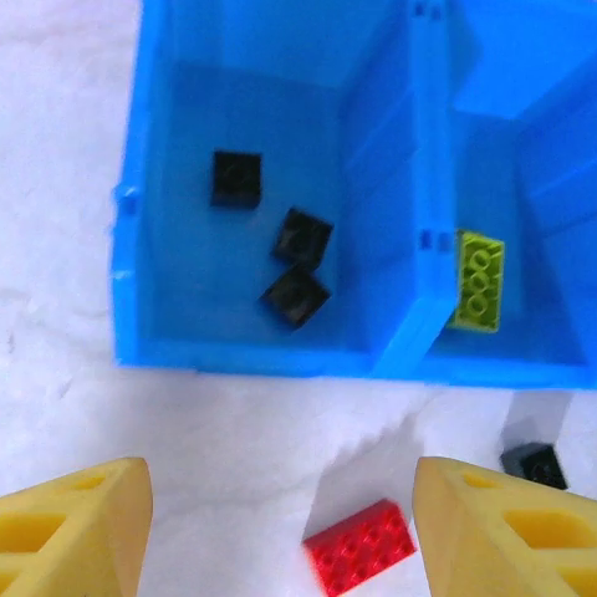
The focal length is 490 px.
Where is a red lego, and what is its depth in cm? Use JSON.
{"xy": [368, 541], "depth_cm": 29.5}
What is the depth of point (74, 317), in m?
0.304
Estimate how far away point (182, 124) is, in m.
0.341
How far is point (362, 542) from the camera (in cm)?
29.5
